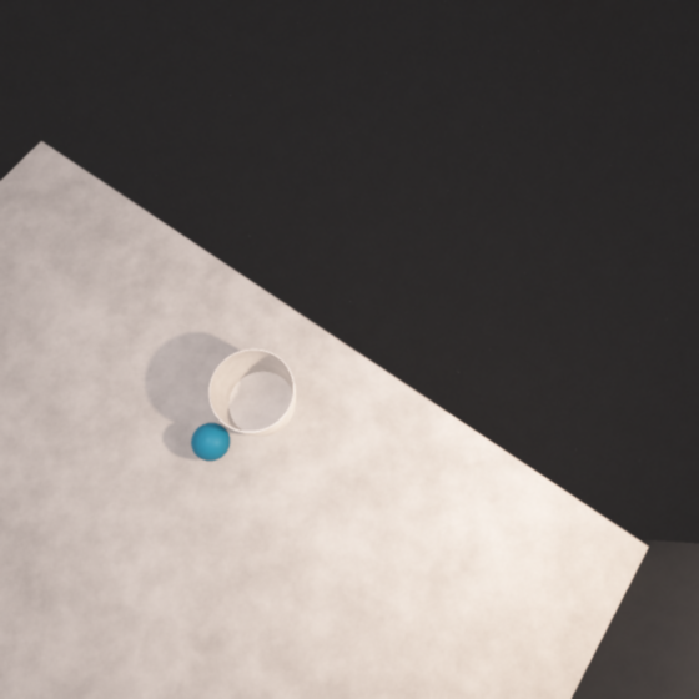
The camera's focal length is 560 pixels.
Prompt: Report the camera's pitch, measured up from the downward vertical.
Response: 17°

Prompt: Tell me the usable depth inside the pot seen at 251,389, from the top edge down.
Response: 9.2 centimeters

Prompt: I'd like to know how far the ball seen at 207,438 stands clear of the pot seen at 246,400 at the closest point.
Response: 0.9 centimeters

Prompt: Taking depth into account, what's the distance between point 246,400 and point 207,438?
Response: 9.7 centimeters

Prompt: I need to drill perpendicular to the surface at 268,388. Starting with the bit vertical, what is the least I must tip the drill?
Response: 0°

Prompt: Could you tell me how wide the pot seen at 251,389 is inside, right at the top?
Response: 11.7 centimeters

